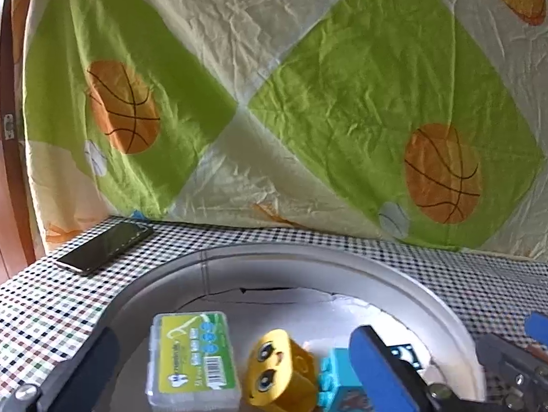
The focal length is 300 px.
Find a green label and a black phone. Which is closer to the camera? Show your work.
Green label: at (196, 360), depth ~ 16.9 cm
Black phone: at (103, 247), depth ~ 42.2 cm
Comparison: 16.9 < 42.2
Closer: green label
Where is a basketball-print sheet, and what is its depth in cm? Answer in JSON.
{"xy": [425, 76], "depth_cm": 30.9}
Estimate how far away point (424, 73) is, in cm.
30.8
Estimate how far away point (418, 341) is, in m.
0.223
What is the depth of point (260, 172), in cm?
45.4
